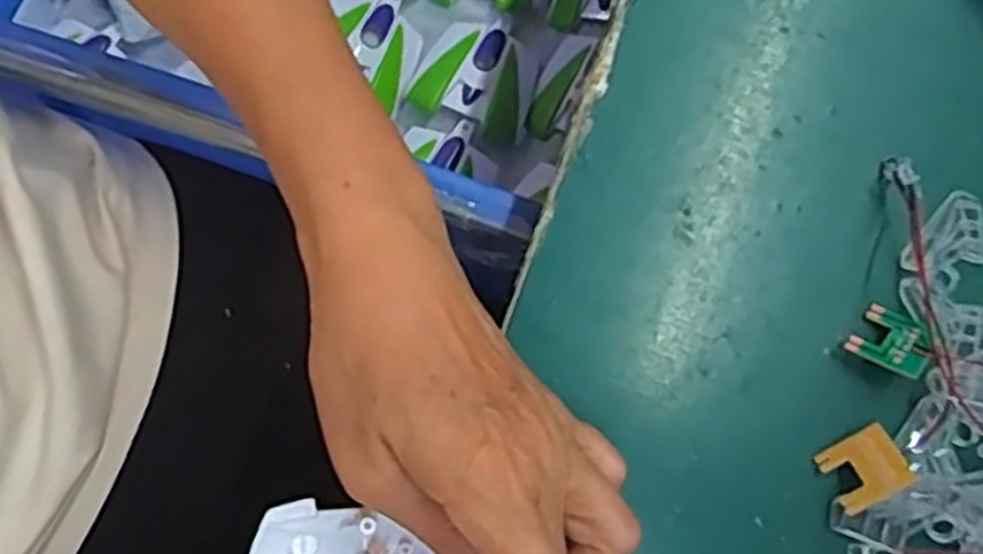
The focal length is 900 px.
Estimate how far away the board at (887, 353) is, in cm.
32.2
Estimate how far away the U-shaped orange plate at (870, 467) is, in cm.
31.3
